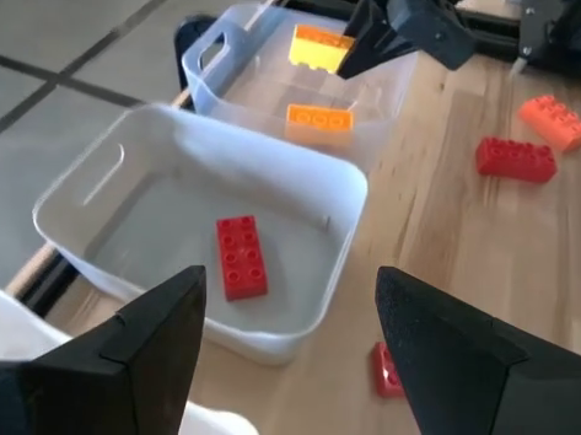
> Distance of the red two-by-four studded block located at (383, 380) from the gripper fingertips? I need it in centimeters. Digits only.
18.3
> Approach-axis distance from fingertips to the white plastic bin located at (249, 82), please. I need it in centimeters. Digits only.
38.4
> How much left-right adjustment before the fingers are lined up with the orange block located at (555, 122)? I need it in centimeters. Digits only. Count right as positive.
28.4
> The white plastic bin located at (249, 82) relative to the end effector axis, up/down, as seen from the wrist camera? I need it in centimeters. Digits only. Positive means up.
4.5
> The gripper must shift which way to line up with the white plastic bin located at (249, 82), left or right?
left
> Which direction along the image's vertical axis must the gripper shift to point at the orange block located at (555, 122)?
up
> Distance the end effector must still advance to draw level with the orange block located at (555, 122)? I need it in centimeters. Digits only.
30.9
